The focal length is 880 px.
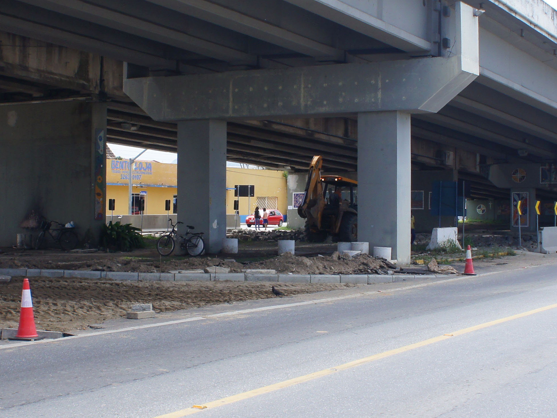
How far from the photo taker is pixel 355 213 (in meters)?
37.8

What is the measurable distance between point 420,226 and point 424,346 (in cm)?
5260

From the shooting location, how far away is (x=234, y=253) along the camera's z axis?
2757 cm

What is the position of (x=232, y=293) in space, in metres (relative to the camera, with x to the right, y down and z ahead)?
(-0.88, 1.60, 16.57)

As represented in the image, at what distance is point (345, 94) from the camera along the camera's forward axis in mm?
25496

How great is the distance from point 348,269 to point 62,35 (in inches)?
374

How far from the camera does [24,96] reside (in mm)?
31979

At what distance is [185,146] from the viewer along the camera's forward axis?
28.0 metres

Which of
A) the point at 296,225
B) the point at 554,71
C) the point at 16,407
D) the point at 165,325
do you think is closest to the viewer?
the point at 16,407

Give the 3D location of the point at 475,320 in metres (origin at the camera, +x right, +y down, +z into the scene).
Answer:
(2.86, 1.63, 12.88)

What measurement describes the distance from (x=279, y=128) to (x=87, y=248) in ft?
39.5

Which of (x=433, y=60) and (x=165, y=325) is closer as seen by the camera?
(x=165, y=325)

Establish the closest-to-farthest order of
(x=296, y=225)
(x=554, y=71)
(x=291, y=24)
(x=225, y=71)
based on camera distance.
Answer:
(x=291, y=24) < (x=225, y=71) < (x=554, y=71) < (x=296, y=225)

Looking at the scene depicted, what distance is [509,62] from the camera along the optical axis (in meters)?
28.9

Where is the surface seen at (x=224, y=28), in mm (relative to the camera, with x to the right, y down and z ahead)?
(-1381, -4589, 22655)

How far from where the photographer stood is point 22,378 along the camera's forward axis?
803cm

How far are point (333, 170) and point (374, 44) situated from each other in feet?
146

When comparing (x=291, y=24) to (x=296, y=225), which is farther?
(x=296, y=225)

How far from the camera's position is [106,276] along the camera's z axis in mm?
18860

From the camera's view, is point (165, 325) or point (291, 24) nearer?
point (165, 325)

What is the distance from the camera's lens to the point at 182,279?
18.9m

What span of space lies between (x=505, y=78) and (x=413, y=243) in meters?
13.5

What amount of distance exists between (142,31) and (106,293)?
8358 millimetres
